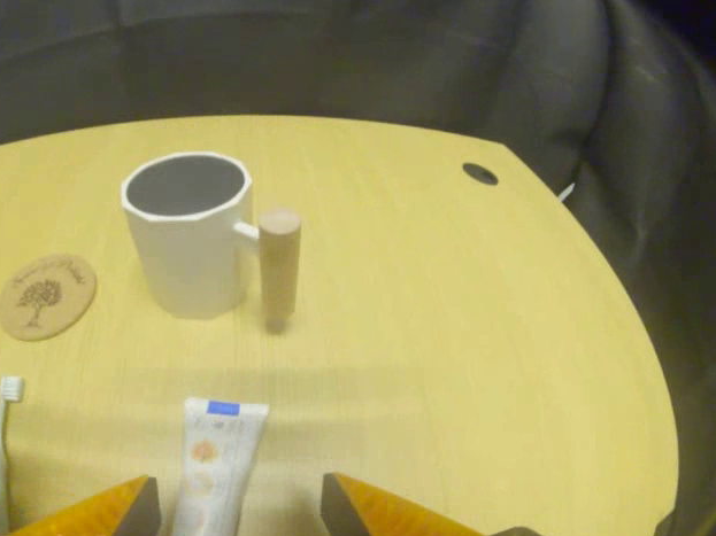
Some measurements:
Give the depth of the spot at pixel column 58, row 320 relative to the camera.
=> 21.0 cm.
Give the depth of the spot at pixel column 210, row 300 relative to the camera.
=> 24.1 cm.
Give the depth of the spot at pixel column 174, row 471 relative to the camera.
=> 16.6 cm.
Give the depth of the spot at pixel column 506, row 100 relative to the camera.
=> 60.4 cm.
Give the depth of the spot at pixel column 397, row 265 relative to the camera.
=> 33.7 cm.
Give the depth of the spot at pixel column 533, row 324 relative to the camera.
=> 32.8 cm.
